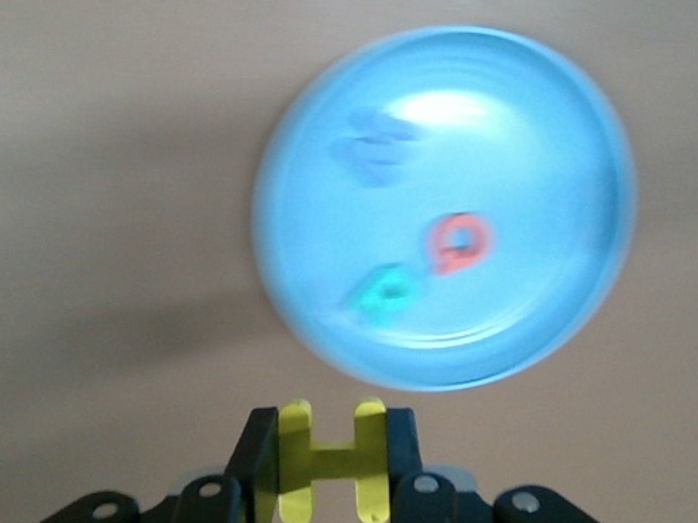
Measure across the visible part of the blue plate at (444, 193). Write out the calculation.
Actual span ≈ 19.8 cm
Edges: (444, 27), (444, 388)
Span in the image = 388 − 27 = 361 px
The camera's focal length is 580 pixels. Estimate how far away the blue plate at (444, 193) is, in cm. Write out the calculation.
Depth = focal length × actual span ÷ span in the image = 580 × 19.8 ÷ 361 = 31.8 cm
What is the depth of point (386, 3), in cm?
29.6
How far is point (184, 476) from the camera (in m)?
0.353
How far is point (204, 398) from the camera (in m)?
0.341
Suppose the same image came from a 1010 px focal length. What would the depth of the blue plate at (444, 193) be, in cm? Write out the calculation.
Depth = focal length × actual span ÷ span in the image = 1010 × 19.8 ÷ 361 = 55.4 cm
